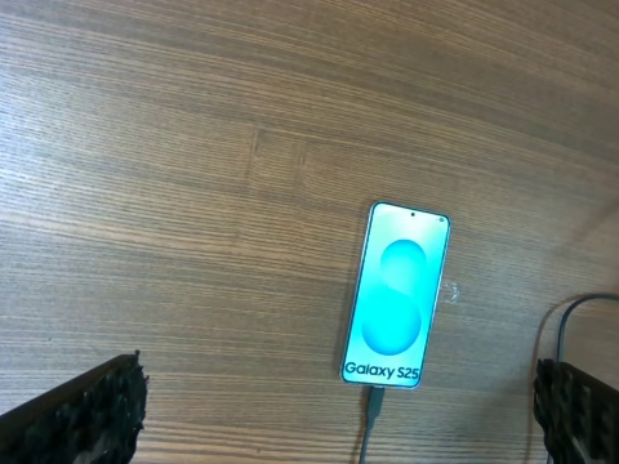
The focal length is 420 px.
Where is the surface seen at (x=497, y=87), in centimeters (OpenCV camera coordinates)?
(16.6, -12.8, 35.4)

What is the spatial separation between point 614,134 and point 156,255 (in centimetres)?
42.8

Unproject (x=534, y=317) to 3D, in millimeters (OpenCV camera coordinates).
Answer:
(210, 80, 371)

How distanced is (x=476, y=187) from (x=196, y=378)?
27.4 centimetres

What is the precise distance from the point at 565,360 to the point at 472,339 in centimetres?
10.9

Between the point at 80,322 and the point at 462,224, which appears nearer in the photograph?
the point at 80,322

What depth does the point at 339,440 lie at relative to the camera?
33.9 cm

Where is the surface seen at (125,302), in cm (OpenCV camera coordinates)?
(-12.8, 4.9, 30.4)

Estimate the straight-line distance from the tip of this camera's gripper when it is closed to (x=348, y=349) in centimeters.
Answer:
24.4

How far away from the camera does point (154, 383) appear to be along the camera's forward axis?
0.309 meters

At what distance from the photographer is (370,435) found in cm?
34.4

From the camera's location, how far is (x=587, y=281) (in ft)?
1.251

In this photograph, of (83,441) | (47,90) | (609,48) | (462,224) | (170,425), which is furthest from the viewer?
(609,48)

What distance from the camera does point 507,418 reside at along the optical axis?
14.55 inches

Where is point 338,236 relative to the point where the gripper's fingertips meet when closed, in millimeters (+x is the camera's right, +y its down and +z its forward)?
(16, -30, 237)

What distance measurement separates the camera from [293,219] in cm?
32.4

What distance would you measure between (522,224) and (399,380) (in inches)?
7.04

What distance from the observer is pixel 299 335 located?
328 millimetres

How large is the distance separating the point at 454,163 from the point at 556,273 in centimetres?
14.9

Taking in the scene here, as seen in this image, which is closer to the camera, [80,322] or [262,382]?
[80,322]

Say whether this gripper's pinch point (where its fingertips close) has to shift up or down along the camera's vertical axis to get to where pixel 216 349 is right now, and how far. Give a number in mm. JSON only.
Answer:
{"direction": "down", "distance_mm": 54}

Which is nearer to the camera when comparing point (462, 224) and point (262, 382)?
point (262, 382)

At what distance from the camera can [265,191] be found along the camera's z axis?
319 millimetres

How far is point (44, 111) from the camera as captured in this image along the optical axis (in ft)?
0.952

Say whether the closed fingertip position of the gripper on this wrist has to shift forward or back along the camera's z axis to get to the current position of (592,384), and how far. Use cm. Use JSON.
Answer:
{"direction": "back", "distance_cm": 2.0}

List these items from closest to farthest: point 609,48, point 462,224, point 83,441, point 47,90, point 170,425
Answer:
point 83,441
point 47,90
point 170,425
point 462,224
point 609,48

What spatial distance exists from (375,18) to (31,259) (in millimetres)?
305
